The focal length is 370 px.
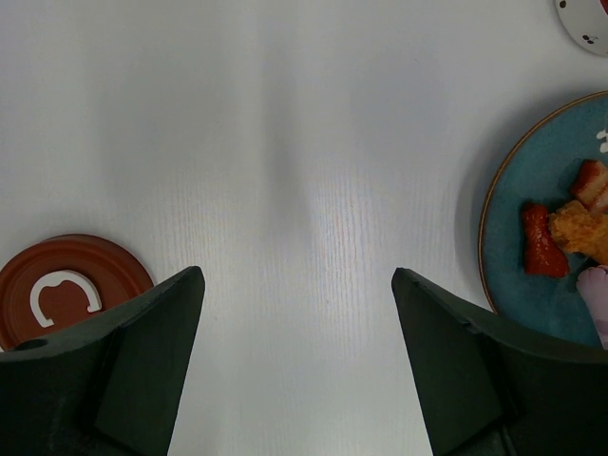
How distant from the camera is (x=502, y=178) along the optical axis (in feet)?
0.890

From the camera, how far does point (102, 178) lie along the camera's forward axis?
10.75 inches

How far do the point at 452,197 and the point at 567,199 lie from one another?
0.093 m

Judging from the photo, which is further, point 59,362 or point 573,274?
point 573,274

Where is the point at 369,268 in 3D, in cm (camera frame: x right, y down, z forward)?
(5.2, 3.0, 30.1)

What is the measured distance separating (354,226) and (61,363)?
0.247m

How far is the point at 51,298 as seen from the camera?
0.884 ft

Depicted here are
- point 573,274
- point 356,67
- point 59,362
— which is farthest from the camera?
point 573,274

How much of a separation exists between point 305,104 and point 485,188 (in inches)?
6.28

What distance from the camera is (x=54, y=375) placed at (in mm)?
60

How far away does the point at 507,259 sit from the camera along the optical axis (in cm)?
29.2

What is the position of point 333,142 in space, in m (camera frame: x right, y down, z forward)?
(0.022, -0.067, 0.282)

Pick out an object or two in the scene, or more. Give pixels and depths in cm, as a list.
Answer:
- plate [508,237]: 29.0 cm
- red lid [86,261]: 26.8 cm

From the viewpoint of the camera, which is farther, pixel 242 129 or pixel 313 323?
pixel 313 323

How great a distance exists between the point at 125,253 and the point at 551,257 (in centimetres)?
32.7

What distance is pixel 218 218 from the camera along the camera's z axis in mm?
285

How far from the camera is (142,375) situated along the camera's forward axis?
0.304 ft

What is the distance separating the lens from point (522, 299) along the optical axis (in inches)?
11.75
